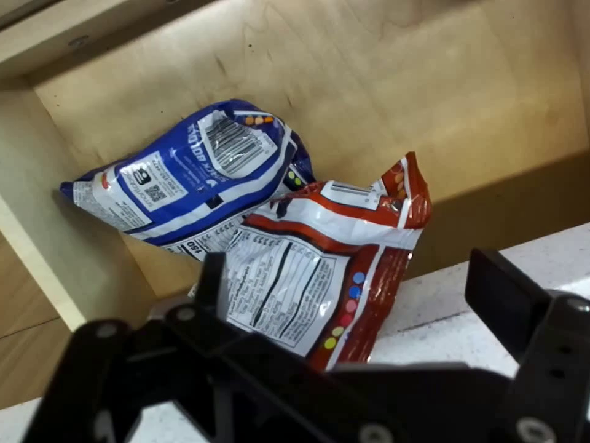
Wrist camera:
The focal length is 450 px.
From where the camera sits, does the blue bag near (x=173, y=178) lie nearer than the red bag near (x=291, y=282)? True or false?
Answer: false
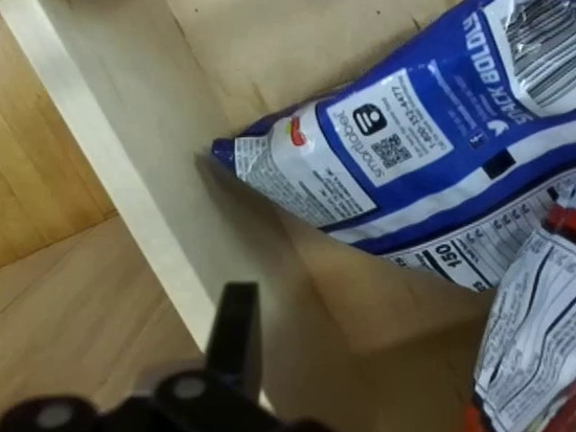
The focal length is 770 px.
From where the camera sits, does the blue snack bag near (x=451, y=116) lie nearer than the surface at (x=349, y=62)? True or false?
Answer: true
